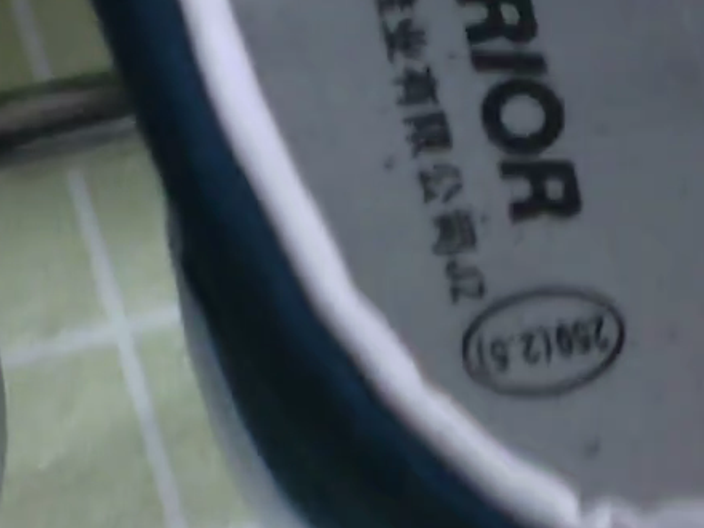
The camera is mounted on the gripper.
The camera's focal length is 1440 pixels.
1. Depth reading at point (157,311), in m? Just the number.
0.239
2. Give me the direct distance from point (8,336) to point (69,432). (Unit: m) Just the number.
0.019
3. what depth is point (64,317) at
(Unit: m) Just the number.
0.238
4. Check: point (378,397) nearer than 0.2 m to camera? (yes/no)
Yes.
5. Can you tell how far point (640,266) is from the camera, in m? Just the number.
0.109
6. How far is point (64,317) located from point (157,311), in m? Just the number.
0.015
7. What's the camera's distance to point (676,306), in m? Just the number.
0.107
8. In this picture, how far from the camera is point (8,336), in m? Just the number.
0.236
